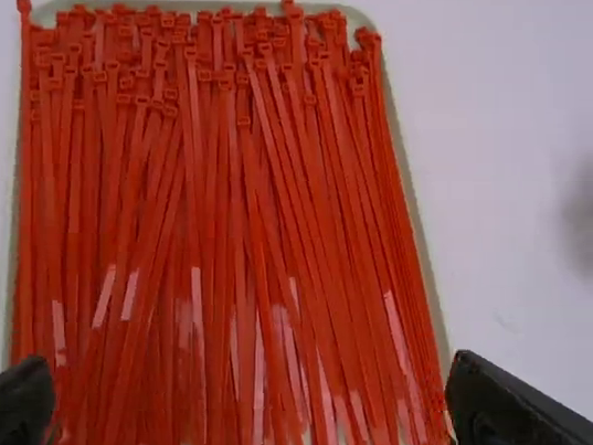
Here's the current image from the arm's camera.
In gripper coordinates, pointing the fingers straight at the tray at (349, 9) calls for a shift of 0.08 meters to the right and 0.07 meters up.
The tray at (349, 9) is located 0.33 meters from the end effector's fingertips.
